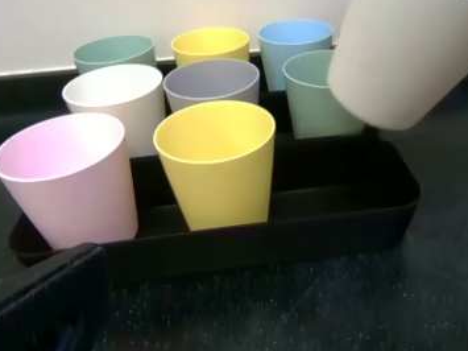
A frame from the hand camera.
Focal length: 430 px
Operator: Do you know how wide the yellow cup near (214, 137) is?
Robot: 6 centimeters
Operator: Let me check the distance from the yellow cup near (214, 137) to the pink cup near (67, 147).
Robot: 10 centimeters
